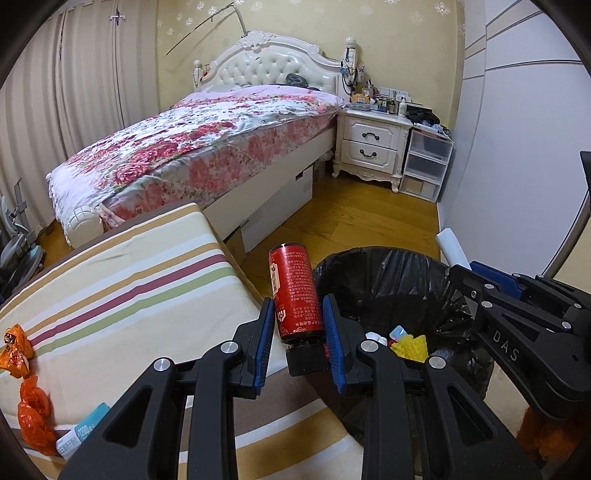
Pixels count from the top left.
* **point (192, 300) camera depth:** 17.2 centimetres
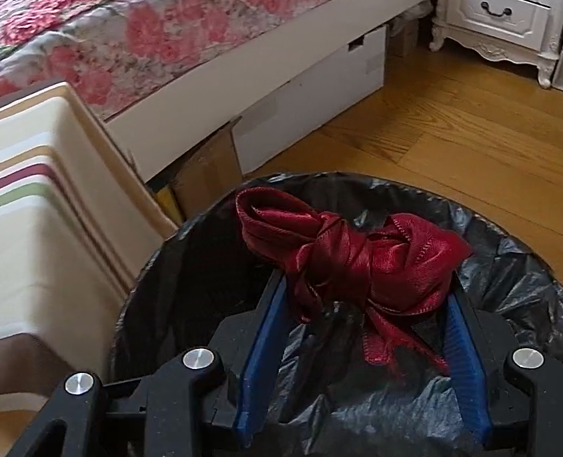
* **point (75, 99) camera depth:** 32.3 centimetres
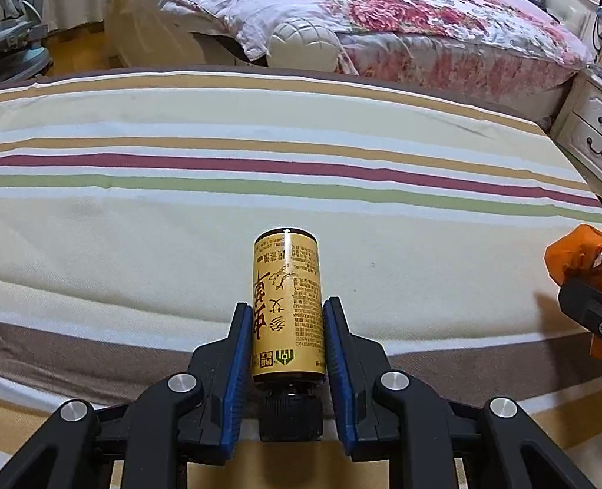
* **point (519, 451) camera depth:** 5.4 centimetres
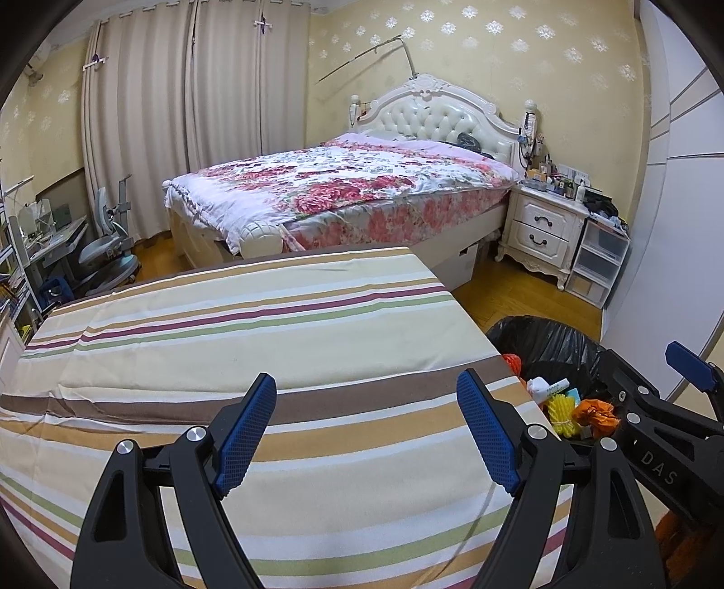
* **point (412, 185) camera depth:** 89.7 centimetres
